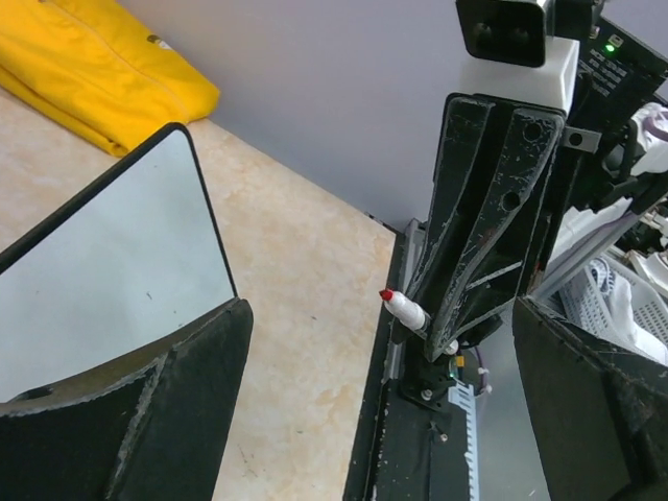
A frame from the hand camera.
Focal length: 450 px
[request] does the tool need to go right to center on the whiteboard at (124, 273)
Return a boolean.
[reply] false
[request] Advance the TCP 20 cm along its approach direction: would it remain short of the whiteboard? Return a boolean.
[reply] false
